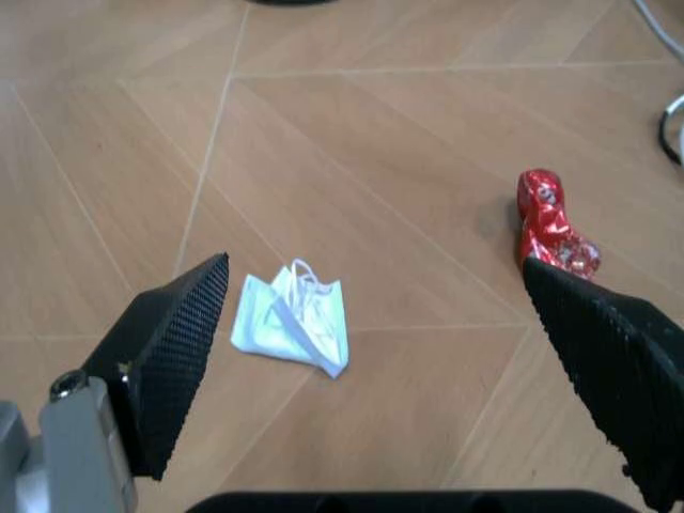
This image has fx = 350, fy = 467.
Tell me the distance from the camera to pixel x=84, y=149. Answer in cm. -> Roughly 53.7 cm from the viewpoint.
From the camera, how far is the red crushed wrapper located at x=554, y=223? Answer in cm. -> Maybe 38.3 cm.
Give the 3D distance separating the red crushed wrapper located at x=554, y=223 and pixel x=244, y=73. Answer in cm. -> That's roughly 53.3 cm.
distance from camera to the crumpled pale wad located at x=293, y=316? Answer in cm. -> Approximately 34.3 cm.
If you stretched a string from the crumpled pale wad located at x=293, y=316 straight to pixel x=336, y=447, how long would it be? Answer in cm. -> Best guess: 10.1 cm.
